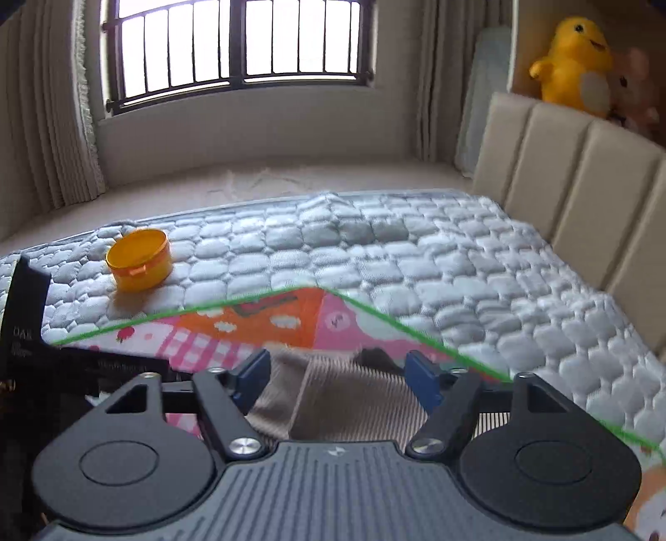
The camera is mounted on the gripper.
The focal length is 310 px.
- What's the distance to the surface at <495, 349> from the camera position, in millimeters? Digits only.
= 370
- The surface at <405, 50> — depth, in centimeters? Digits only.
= 120.0
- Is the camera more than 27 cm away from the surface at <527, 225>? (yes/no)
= Yes.
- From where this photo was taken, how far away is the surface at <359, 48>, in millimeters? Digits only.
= 1238
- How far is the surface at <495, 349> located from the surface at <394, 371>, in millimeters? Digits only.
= 163
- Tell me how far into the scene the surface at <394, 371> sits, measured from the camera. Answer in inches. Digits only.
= 12.2
